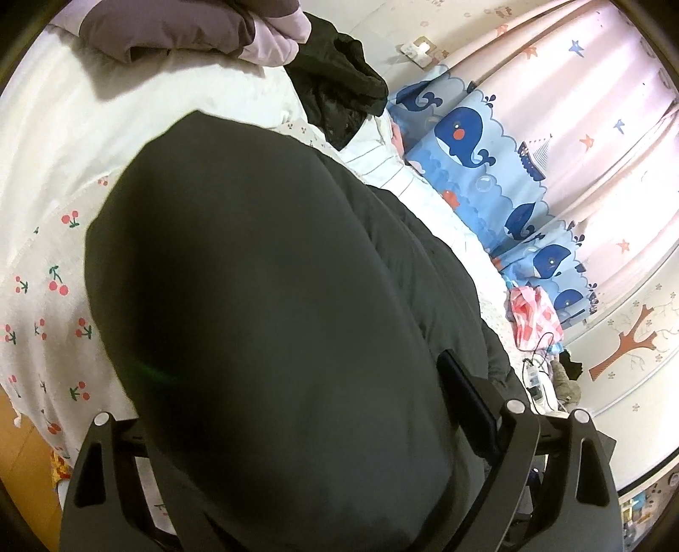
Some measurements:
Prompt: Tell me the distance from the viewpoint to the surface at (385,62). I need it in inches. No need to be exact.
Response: 33 in.

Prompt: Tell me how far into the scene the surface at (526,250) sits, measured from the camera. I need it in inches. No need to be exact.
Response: 37 in.

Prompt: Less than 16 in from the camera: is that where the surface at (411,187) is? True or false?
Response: False.

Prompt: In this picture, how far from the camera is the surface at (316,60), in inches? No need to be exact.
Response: 16 in.

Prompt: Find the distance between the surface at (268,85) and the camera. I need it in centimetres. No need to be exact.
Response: 31 cm.

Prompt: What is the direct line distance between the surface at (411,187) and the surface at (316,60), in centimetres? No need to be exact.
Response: 49 cm.

